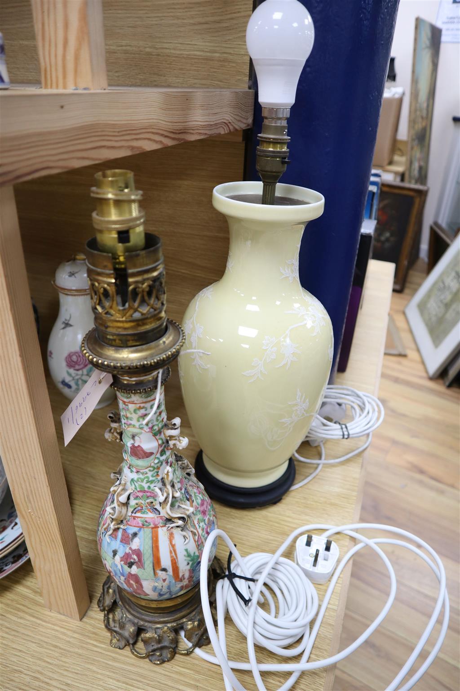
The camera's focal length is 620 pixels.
In camera coordinates, the coiled white cable at (338, 430) has a depth of 80.7 centimeters.
Along the camera's viewing axis, the canton enamelled vase lamp at (150, 443) is 53.4 centimeters out.
Measured point to point, the white porcelain vase with floral decoration at (256, 342) and the canton enamelled vase lamp at (150, 443) are 14.6 centimeters apart.
Between the paper auction tag at (84, 403) and the point at (351, 80), the object deeper in the scene is the point at (351, 80).
Of the two, the point at (72, 58) and the white porcelain vase with floral decoration at (256, 342), the one nearest the camera is the point at (72, 58).
Along the camera's viewing axis, the point at (366, 379) is 97.8 centimeters out.
